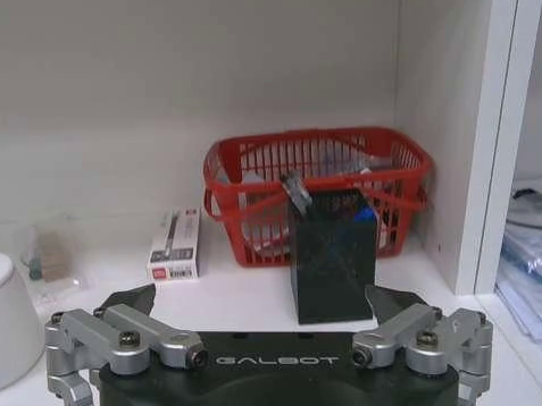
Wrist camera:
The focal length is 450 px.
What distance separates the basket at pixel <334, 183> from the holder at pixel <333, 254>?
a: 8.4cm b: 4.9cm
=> a
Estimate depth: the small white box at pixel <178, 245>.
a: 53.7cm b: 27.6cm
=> a
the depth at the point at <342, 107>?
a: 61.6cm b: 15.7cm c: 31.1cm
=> a
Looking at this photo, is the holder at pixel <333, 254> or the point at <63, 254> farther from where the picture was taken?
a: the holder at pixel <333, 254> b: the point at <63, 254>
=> b
